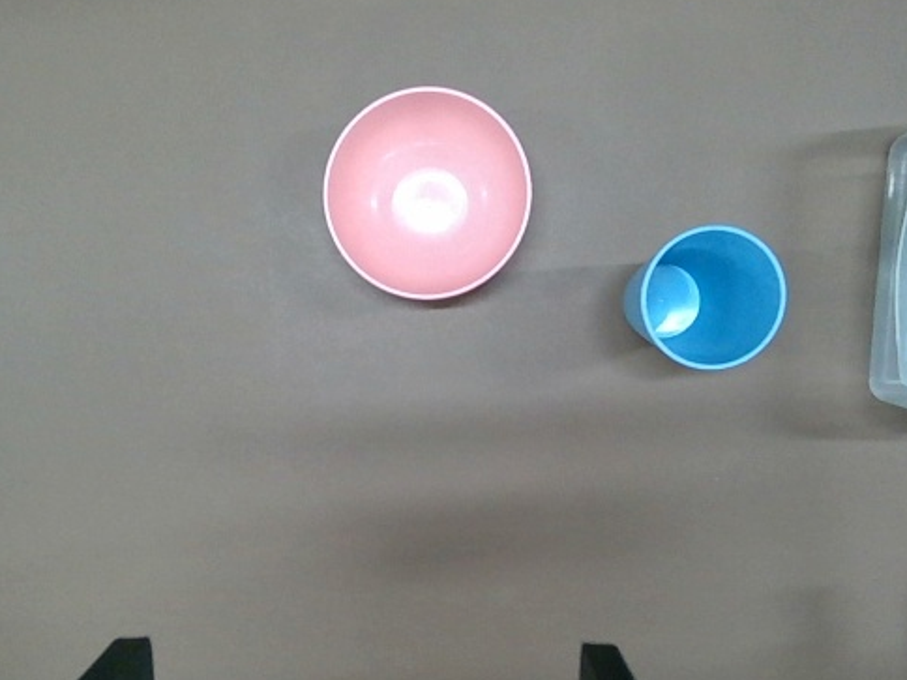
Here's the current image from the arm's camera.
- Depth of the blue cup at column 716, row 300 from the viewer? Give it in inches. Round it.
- Approx. 19 in.
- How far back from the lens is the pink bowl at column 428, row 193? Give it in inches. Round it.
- Approx. 20 in.
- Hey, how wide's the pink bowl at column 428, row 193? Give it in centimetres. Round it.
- Approx. 14 cm.
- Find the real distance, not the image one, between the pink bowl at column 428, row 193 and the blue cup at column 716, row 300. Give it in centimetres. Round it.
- Approx. 21 cm.
